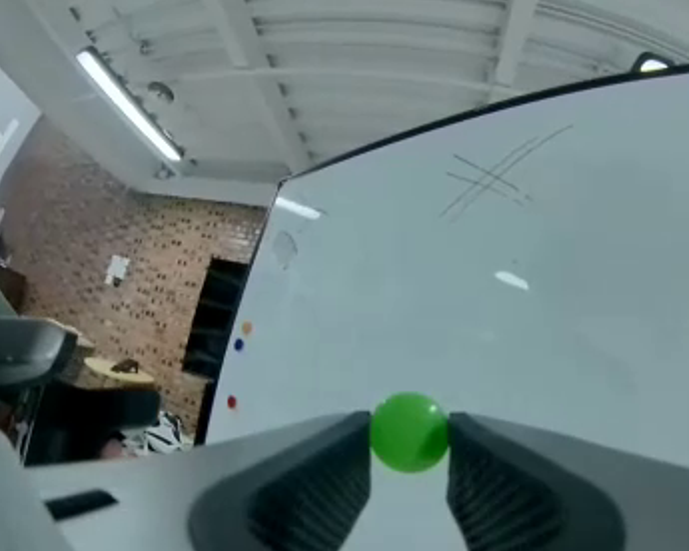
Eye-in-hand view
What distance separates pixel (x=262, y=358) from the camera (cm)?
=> 61.2 centimeters.
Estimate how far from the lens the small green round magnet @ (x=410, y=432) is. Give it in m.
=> 0.105 meters.
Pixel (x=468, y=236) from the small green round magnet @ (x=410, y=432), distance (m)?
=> 0.319 meters.
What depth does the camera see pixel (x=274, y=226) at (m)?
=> 0.780 meters.
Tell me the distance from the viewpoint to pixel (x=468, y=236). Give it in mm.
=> 371 millimeters.
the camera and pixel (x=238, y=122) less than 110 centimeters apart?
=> No.
